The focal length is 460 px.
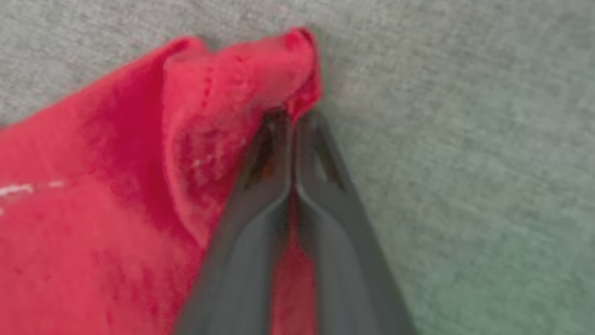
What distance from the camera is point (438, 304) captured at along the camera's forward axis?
0.312 ft

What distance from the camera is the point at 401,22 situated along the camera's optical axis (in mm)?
85

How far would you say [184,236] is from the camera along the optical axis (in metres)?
0.091

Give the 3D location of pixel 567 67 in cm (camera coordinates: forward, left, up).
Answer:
(8.4, -5.1, 1.8)

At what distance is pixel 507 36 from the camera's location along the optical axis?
0.083 meters

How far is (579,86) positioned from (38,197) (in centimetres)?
10.8

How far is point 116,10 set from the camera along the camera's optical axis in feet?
0.293

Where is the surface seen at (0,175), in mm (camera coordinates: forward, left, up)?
(91, 60, -2)

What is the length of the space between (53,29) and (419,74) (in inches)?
3.00

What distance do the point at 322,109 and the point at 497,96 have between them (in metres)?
0.033

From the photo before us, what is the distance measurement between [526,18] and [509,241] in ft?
0.140

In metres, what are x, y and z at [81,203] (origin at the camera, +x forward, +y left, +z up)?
(0.092, 0.043, -0.007)

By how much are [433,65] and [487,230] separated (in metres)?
0.034

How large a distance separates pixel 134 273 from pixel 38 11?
5.8 centimetres

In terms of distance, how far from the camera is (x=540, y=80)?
0.277 feet

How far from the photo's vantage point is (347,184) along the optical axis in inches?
3.12

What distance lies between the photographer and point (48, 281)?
0.098 meters

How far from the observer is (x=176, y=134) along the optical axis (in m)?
0.083
